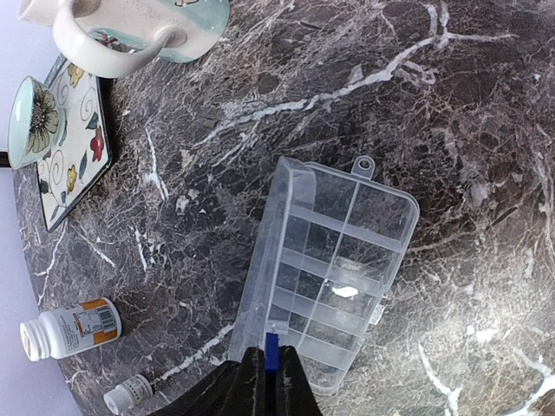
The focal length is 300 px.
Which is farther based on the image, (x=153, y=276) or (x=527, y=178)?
(x=153, y=276)

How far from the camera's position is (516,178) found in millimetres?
118

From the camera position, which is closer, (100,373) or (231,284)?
(231,284)

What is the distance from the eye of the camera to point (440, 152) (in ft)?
0.45

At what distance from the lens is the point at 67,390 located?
418mm

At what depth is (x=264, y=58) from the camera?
0.19 metres

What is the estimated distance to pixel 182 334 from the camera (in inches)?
9.20

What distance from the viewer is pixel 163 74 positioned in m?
0.23

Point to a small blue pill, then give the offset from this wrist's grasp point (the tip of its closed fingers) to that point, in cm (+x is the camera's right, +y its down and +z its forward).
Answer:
(273, 354), offset (0.1, -0.7, -0.8)

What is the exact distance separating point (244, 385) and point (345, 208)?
4.60 inches

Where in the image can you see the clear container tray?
(325, 261)

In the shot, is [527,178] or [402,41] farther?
[402,41]

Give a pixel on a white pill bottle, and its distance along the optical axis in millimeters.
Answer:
(70, 328), 227 millimeters

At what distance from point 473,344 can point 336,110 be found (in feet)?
0.52

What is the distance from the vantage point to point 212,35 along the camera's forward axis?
0.20m

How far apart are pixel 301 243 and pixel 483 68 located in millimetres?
150

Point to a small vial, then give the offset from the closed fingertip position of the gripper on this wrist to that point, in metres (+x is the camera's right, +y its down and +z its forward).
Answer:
[128, 393], offset (-0.144, 0.137, 0.146)

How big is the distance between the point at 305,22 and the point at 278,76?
0.140ft

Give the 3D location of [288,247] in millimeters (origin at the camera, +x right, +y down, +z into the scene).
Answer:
(12, 24, 182)

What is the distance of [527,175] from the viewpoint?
4.51 inches

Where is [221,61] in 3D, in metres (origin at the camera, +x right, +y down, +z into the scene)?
(-0.036, -0.111, 0.203)
